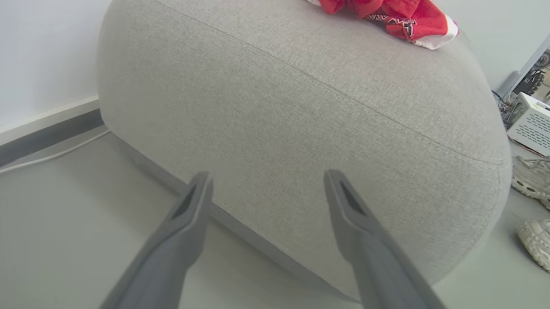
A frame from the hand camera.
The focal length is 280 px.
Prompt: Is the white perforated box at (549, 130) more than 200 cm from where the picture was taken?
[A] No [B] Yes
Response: A

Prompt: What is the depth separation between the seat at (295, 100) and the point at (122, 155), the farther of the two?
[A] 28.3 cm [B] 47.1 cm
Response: A

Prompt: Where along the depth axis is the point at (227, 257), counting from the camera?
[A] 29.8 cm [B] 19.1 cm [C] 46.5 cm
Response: C

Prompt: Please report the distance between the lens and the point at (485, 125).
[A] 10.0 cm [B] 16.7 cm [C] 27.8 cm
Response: C

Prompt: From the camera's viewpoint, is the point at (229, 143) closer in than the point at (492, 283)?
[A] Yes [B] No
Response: A

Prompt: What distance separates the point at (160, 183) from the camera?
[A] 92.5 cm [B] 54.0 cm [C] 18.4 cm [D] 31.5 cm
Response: B

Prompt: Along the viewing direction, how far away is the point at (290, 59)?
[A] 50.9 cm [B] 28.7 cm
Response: B

